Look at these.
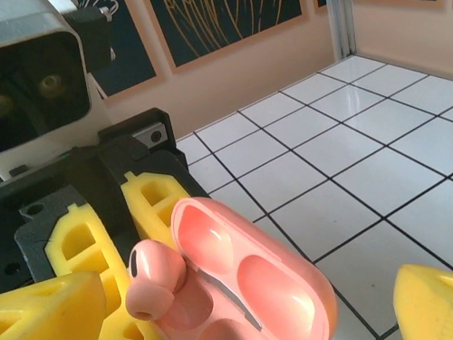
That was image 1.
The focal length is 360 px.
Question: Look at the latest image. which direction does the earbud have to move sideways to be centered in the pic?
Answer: right

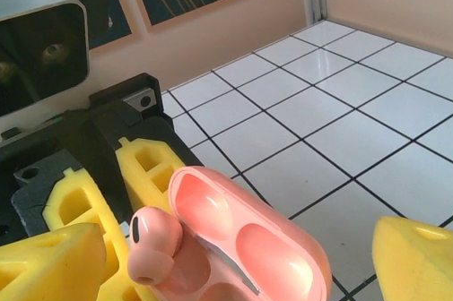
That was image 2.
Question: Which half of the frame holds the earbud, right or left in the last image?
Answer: left

